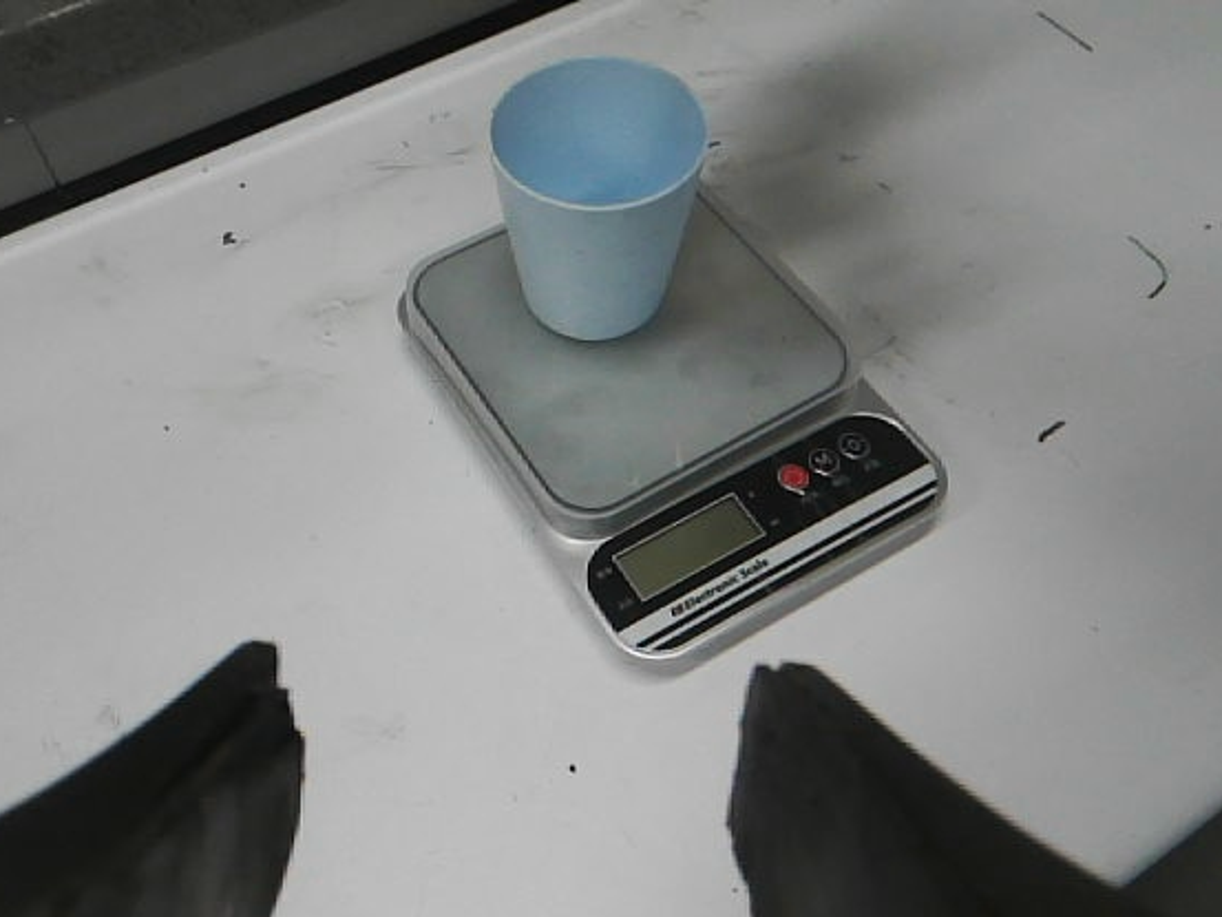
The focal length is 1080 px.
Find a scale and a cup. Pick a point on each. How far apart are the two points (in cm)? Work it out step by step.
Scale: at (708, 462), depth: about 39.9 cm
Cup: at (595, 138), depth: about 40.3 cm
Offset in the image plane: about 12.7 cm
Depth offset = 40.3 - 39.9 = 0.4 cm
Straight-line distance = sqrt(offset in the image plane^2 + depth offset^2) = sqrt(12.7^2 + 0.4^2) = 12.7 cm
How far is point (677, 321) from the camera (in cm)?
42.9
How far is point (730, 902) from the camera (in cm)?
35.0
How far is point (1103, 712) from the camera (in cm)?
37.9
